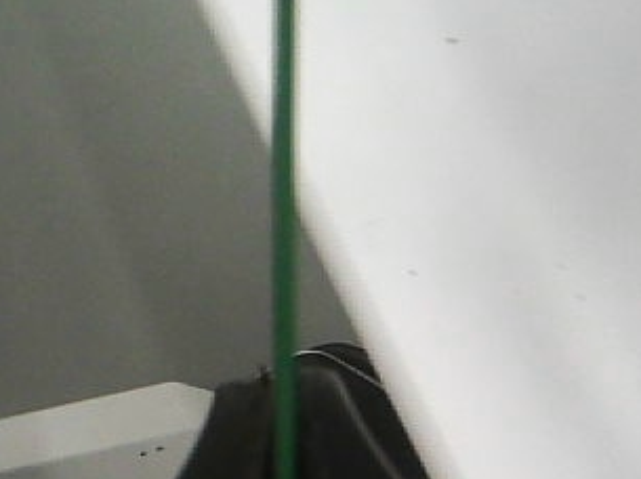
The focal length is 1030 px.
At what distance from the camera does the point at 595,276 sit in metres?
0.260

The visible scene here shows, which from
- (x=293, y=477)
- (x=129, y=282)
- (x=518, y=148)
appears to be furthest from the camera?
(x=129, y=282)

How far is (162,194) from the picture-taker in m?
1.193

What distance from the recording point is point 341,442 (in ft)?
0.319

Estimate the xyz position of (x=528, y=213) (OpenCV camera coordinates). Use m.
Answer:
(0.053, -0.007, 0.270)

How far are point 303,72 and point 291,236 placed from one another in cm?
17.5

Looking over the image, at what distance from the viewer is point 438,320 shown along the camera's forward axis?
0.884ft

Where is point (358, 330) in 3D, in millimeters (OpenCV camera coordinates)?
(10, 24, 278)

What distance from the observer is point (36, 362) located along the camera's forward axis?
1.191 meters

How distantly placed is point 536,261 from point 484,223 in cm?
1.7

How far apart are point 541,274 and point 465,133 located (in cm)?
4.4

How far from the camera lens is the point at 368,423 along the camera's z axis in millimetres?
276

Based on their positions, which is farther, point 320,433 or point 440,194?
point 440,194

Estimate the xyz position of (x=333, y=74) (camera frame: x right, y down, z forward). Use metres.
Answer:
(0.004, -0.048, 0.300)

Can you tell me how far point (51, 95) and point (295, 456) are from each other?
1.258m

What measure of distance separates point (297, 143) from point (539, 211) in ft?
0.234

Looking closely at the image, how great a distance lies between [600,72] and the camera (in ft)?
0.900

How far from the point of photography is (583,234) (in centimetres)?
26.4

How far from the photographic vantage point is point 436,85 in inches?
11.35

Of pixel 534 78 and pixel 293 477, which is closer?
pixel 293 477

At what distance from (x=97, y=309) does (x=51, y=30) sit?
0.389m

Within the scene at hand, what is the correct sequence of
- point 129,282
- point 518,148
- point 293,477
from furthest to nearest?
point 129,282, point 518,148, point 293,477
